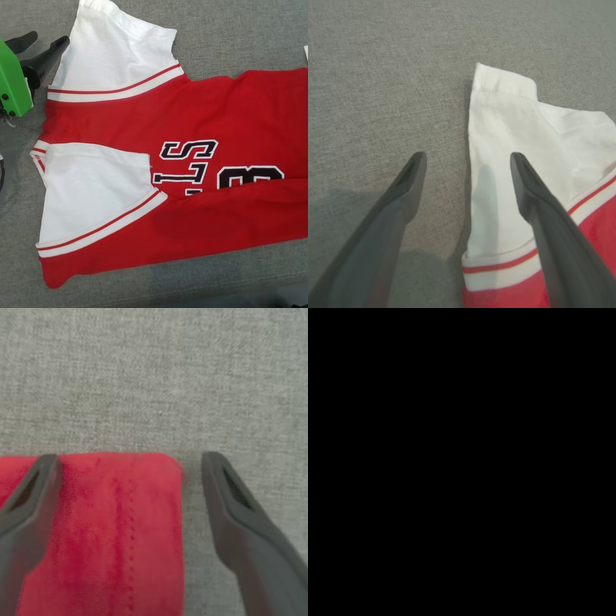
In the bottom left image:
At what distance from the camera does the spot at (60, 443) appear in cm? approx. 10.5 cm
Guess how far the spot at (300, 394) is from the lens. I need it in cm. approx. 11.8 cm
What depth would a depth sensor at the camera report for the spot at (149, 467) in cm? approx. 10.2 cm
How far apart are the spot at (149, 467) and the spot at (60, 443) in real space, point to point in cm? approx. 2.8 cm
What distance is the spot at (262, 457) from the camera at in cm? approx. 11.4 cm
